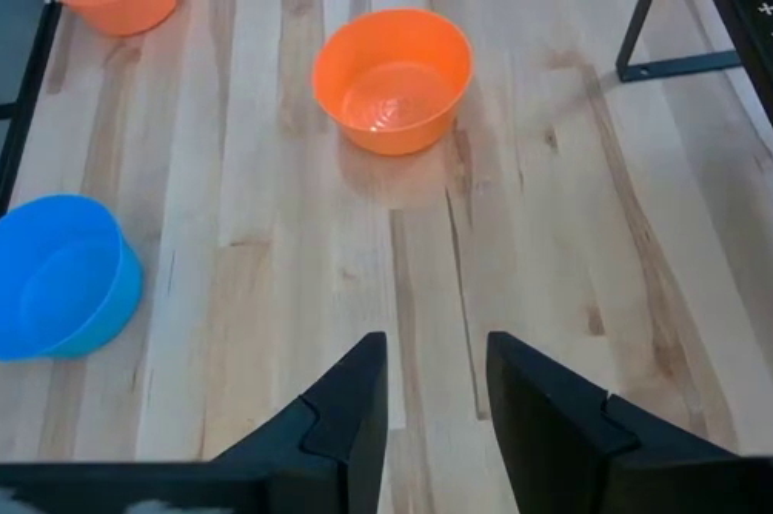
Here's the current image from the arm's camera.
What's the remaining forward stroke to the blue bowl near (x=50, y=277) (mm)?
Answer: 254 mm.
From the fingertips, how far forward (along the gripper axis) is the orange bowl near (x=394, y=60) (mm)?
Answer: 352 mm.
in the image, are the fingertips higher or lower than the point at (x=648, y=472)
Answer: Higher.
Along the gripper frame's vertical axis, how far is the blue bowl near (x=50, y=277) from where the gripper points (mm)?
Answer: 78 mm down.
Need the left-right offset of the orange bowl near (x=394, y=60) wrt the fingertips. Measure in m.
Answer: 0.016 m to the left.
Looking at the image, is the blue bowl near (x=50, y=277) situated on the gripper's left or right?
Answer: Left.
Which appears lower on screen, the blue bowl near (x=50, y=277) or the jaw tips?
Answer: The jaw tips.
